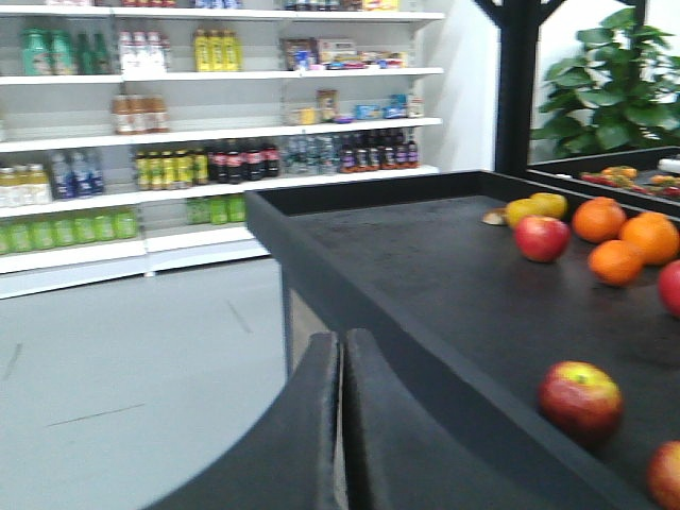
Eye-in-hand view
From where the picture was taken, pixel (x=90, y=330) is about 2.25 m away.
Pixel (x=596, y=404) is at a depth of 0.49 m.
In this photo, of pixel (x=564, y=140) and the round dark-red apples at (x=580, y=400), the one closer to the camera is the round dark-red apples at (x=580, y=400).
